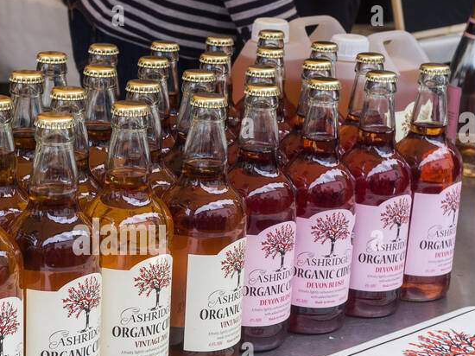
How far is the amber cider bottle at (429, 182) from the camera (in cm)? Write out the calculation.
Endpoints: (428, 63), (432, 301)
Physical span ≈ 27.3 cm
Span in pixels = √((432 - 428)² + (301 - 63)²) = 238 px
Focal length ≈ 990 px
Distance from the camera = focal length · physical span / span in pixels = 990 · 27.3 / 238 = 113.6 cm
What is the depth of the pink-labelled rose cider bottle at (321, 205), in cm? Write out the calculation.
Endpoints: (319, 78), (324, 333)
Physical span ≈ 26.5 cm
Span in pixels = √((324 - 319)² + (333 - 78)²) = 255 px
Distance from the camera = focal length · physical span / span in pixels = 990 · 26.5 / 255 = 102.9 cm
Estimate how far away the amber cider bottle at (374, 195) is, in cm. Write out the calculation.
Endpoints: (374, 71), (378, 318)
Physical span ≈ 26.8 cm
Span in pixels = √((378 - 374)² + (318 - 71)²) = 247 px
Distance from the camera = focal length · physical span / span in pixels = 990 · 26.8 / 247 = 107.4 cm
